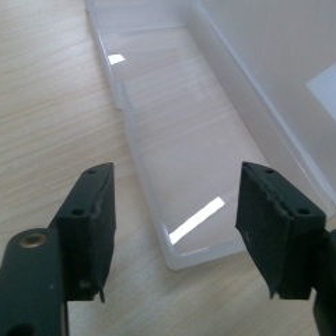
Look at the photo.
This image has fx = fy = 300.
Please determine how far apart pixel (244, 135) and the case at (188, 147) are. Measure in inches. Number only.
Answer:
1.3
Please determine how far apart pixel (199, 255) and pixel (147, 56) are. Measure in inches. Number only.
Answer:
5.3
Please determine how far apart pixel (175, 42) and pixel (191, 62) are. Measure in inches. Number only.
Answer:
0.9
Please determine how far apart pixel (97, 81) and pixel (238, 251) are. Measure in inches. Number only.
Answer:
4.9
